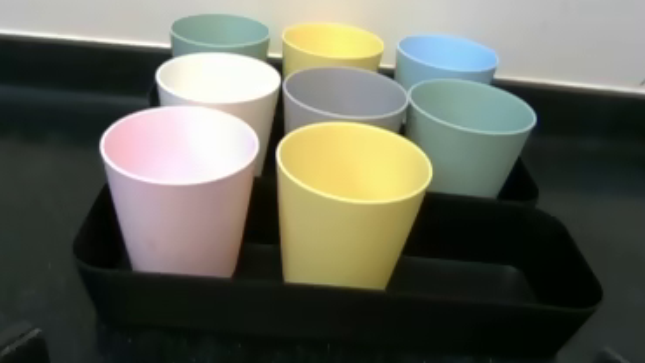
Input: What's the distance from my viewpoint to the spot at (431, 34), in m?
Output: 0.482m
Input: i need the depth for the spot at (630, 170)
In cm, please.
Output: 49.7cm
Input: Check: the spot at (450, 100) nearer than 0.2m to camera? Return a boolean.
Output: false
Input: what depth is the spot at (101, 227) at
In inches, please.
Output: 11.6in
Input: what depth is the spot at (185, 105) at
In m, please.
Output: 0.324m
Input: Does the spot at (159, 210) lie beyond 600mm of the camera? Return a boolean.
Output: false
